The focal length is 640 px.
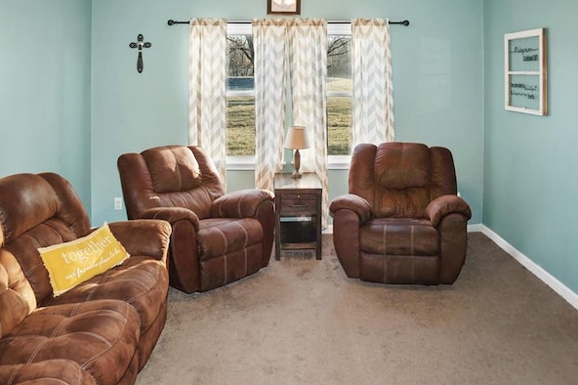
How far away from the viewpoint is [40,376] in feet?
7.27

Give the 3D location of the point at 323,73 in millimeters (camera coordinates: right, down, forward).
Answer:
(324, -1109, 5954)

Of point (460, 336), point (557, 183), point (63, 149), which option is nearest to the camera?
point (460, 336)

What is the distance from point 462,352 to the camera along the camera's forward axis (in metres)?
3.49

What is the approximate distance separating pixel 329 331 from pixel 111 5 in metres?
3.82

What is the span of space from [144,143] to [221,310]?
247 centimetres

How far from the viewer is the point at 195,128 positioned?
5.94 m

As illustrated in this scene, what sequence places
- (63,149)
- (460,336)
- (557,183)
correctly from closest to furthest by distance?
(460,336)
(557,183)
(63,149)

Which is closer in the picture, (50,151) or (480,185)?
(50,151)

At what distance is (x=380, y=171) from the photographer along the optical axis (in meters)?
5.22

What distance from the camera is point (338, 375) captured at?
3239 mm

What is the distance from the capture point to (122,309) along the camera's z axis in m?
2.88

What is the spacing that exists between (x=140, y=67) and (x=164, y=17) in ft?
1.73

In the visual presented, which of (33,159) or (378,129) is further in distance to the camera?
(378,129)

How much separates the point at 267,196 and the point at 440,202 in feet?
4.34

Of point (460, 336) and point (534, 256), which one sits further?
point (534, 256)

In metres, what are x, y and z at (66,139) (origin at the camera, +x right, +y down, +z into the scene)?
(-1.88, -0.45, 5.39)

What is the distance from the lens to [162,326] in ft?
12.0

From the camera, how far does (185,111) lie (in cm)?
604

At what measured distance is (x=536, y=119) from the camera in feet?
16.0

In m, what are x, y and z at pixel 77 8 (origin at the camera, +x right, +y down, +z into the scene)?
(-1.83, -1.60, 5.53)

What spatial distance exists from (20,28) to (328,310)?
2.87 meters

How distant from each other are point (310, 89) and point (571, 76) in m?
2.40
